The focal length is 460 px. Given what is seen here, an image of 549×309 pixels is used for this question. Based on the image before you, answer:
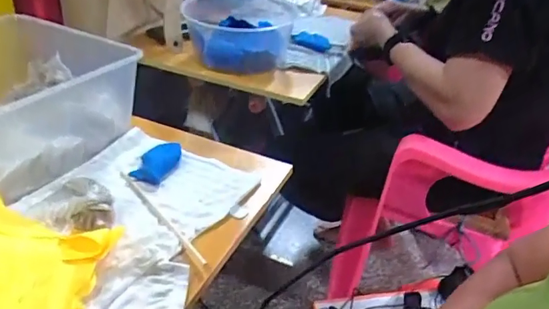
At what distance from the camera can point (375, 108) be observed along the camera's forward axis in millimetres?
1033

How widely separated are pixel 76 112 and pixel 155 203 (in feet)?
0.664

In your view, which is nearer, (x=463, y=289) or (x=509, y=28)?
(x=463, y=289)

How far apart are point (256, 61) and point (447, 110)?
14.63 inches

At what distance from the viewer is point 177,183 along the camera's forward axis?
650 millimetres

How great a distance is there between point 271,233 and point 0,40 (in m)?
0.792

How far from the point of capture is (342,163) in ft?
3.633

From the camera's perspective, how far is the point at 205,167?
690 mm

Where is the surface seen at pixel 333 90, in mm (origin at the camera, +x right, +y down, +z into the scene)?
(123, -133, 962)

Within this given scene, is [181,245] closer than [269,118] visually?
Yes

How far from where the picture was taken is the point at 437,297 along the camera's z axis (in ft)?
2.958

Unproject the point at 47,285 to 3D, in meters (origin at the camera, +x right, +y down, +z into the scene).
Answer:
(-0.234, 0.135, 0.474)

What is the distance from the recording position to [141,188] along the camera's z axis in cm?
64.4

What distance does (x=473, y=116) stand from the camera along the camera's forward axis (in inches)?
30.01

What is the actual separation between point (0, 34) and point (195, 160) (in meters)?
0.396

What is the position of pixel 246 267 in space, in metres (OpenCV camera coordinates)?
(-0.074, 0.294, 1.198)

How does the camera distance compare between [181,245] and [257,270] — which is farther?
[257,270]

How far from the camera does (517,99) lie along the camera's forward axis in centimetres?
78.1

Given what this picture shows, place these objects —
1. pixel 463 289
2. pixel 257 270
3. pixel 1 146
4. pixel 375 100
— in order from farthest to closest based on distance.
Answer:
pixel 257 270, pixel 375 100, pixel 1 146, pixel 463 289

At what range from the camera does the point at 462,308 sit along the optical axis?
1.297ft

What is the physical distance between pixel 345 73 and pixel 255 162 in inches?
13.91

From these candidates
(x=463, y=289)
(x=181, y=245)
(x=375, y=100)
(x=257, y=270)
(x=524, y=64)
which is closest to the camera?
(x=463, y=289)

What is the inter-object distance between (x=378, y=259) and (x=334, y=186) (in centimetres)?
24.2
